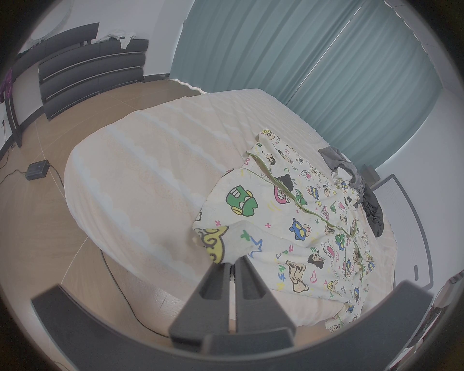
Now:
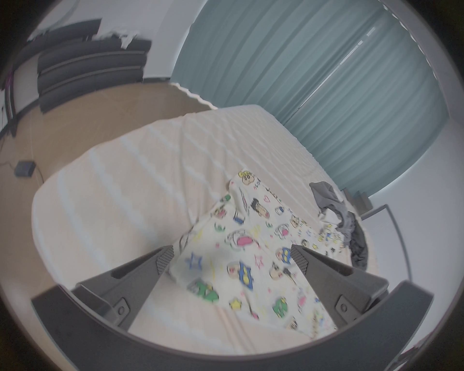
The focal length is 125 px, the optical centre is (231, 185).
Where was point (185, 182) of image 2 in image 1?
[226, 131]
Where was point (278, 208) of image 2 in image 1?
[298, 159]
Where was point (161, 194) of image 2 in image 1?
[211, 136]
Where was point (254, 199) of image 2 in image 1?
[278, 150]
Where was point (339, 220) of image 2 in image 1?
[351, 176]
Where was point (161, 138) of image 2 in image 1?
[196, 105]
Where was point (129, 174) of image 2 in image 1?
[181, 122]
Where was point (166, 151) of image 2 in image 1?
[204, 112]
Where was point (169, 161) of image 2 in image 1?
[209, 118]
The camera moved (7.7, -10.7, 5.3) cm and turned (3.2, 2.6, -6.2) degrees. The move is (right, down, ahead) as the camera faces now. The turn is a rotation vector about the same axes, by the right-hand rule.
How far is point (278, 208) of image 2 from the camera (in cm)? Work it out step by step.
Match in image 1: (298, 159)
Lens distortion: too large to triangulate
Depth by eye ≈ 34.6 cm
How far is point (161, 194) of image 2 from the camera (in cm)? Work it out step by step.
Match in image 1: (211, 136)
Lens distortion: too large to triangulate
Depth by eye ≈ 19.5 cm
